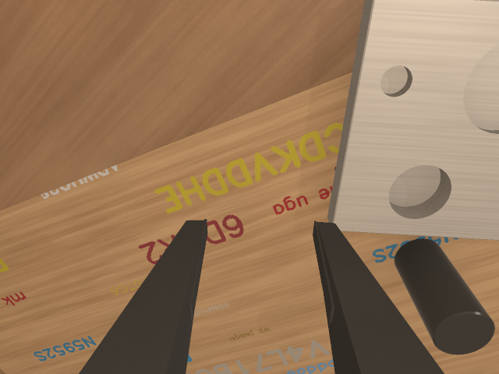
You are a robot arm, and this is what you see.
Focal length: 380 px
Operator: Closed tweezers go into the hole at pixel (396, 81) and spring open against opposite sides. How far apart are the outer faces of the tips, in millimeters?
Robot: 12
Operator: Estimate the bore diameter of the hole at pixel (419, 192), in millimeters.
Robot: 26
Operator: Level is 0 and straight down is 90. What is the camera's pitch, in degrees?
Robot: 63
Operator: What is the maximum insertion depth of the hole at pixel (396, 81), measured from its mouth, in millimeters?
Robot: 5
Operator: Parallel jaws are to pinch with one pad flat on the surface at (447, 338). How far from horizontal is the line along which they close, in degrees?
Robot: 90
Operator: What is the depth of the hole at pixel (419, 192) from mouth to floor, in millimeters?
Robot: 11
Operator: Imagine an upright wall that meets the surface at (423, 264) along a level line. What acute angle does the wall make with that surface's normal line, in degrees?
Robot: 90
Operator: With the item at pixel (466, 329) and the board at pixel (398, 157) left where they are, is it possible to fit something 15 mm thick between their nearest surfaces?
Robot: no
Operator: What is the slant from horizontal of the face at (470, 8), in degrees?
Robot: 0
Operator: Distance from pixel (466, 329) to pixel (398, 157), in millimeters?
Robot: 71
